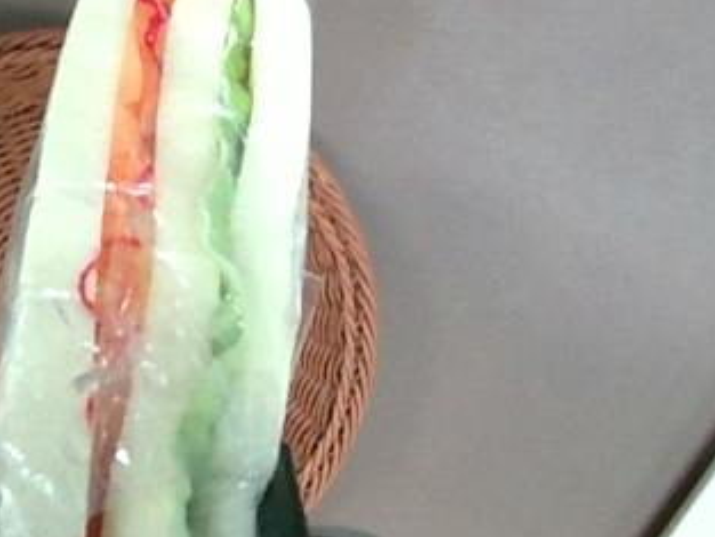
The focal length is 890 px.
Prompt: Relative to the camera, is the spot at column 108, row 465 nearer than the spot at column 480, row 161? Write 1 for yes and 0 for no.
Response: 1

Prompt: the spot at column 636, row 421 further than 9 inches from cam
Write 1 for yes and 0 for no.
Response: 1

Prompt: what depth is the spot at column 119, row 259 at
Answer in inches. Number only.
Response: 5.6

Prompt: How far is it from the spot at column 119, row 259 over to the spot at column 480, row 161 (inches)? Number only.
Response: 13.8

